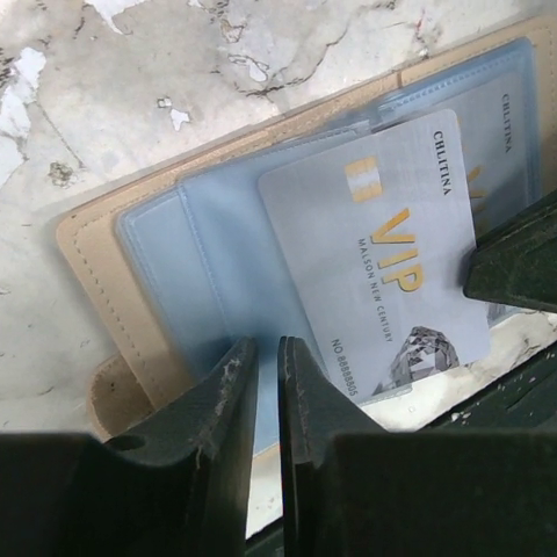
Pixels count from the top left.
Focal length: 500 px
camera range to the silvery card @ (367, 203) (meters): 0.140
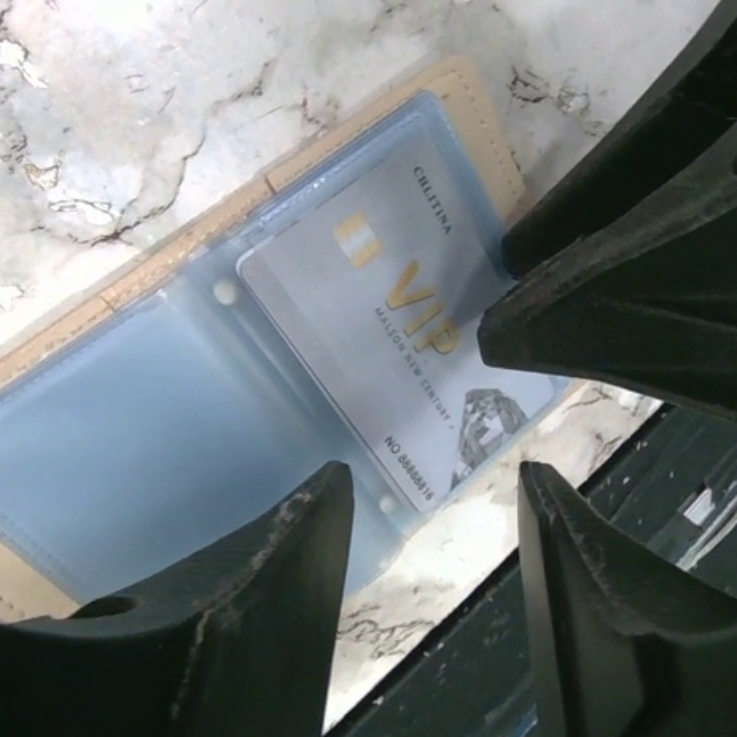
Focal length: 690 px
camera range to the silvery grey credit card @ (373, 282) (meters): 0.167
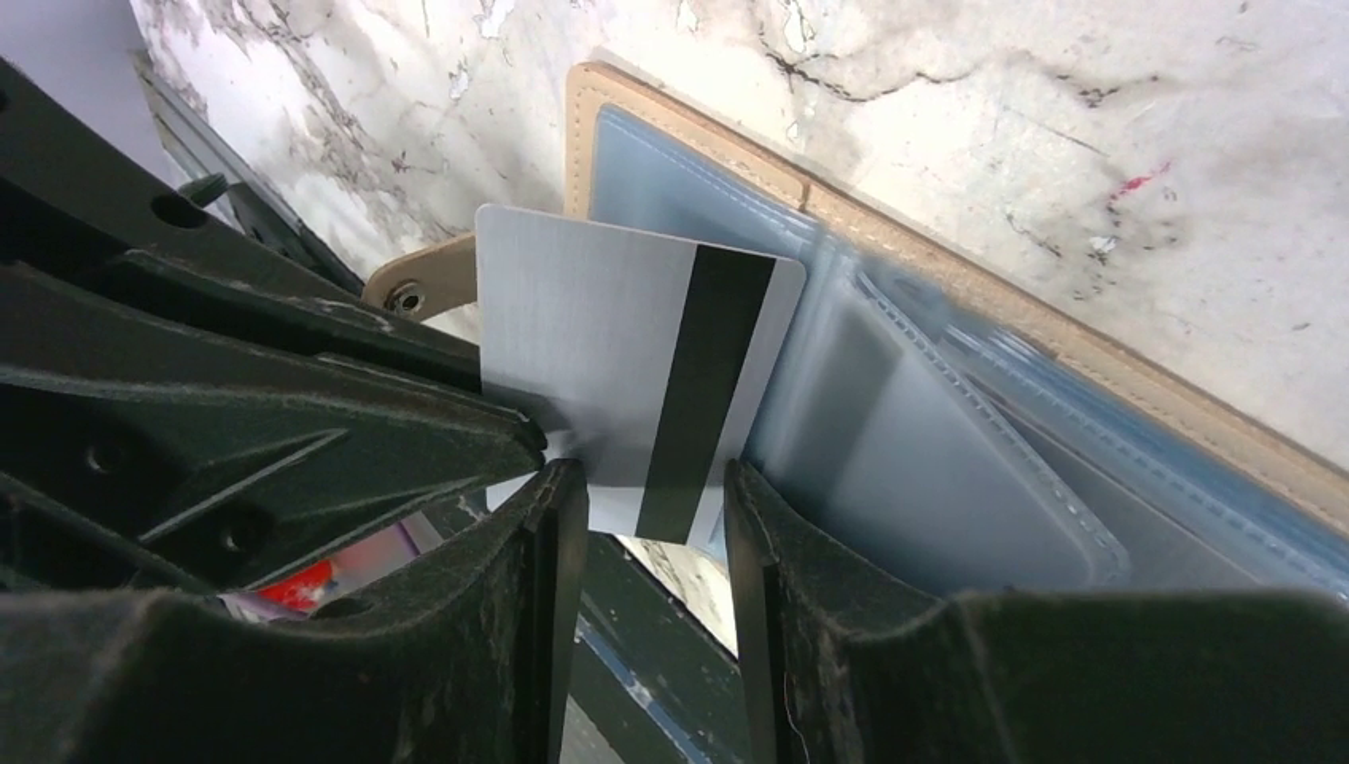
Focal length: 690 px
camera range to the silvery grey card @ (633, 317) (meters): 0.122
